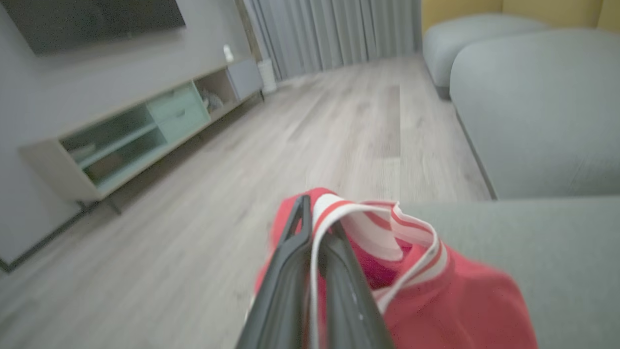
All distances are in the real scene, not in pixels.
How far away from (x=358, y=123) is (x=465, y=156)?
0.713 metres

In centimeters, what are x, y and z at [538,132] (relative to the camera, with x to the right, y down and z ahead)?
(46.7, -8.6, 48.0)

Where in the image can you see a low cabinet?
(133, 138)

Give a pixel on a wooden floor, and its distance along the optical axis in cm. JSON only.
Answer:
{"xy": [292, 132], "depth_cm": 175.9}

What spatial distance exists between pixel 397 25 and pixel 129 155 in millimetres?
3144

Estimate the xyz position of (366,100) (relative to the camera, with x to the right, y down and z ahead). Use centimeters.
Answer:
(45.1, -58.6, 194.6)

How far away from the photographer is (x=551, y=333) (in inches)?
6.81

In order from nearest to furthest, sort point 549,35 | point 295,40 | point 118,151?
1. point 549,35
2. point 118,151
3. point 295,40

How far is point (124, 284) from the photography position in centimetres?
91.1

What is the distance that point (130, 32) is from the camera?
1712 millimetres

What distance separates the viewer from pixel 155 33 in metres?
1.994

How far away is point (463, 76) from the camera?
1.024 metres

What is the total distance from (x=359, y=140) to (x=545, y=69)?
2.735 feet

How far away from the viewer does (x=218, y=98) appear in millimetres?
2352

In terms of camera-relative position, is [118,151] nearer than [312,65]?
Yes

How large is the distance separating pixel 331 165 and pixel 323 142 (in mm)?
286

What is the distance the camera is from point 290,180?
1.238 meters

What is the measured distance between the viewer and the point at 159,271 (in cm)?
92.0

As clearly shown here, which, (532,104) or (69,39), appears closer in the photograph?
(532,104)
